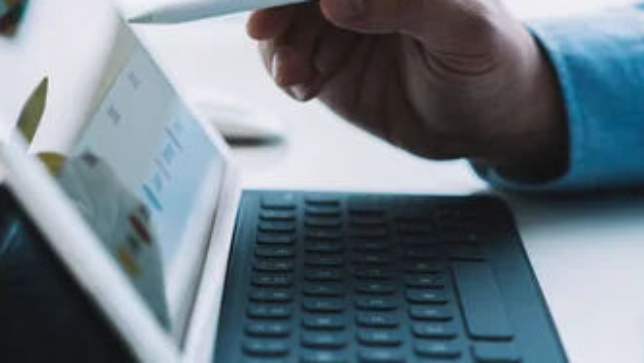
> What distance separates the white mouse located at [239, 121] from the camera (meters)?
0.814 meters.
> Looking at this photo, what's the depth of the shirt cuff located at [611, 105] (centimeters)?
75.3 centimeters.
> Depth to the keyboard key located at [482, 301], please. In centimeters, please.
61.1 centimeters.
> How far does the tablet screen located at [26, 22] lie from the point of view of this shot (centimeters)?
61.2 centimeters.
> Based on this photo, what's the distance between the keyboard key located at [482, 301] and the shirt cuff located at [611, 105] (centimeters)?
17.5 centimeters.
